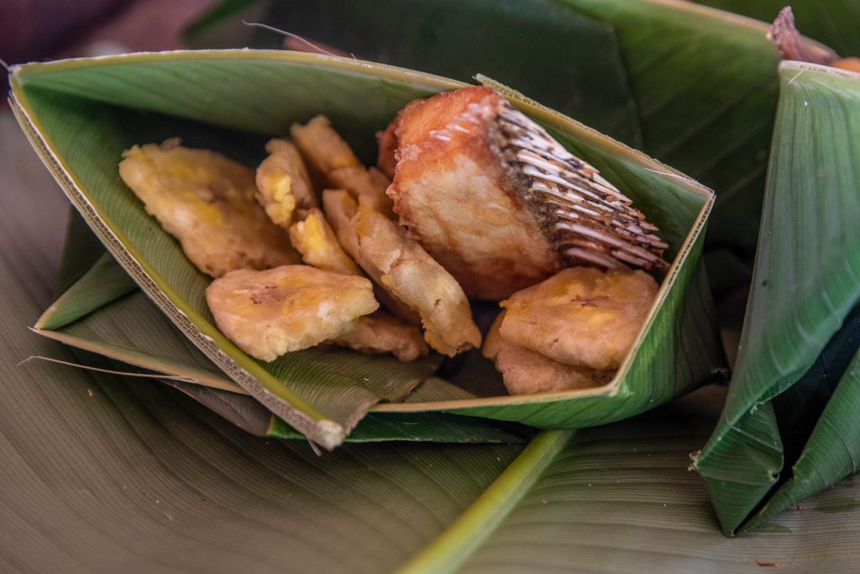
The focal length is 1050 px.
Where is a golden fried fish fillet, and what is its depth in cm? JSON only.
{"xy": [505, 197], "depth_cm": 29.9}
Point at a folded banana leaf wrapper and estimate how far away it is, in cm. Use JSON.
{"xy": [356, 107], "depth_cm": 34.1}
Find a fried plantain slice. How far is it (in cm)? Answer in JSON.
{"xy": [206, 208], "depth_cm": 33.3}
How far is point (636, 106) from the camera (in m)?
0.360
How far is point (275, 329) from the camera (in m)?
0.294
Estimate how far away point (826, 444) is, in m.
0.293
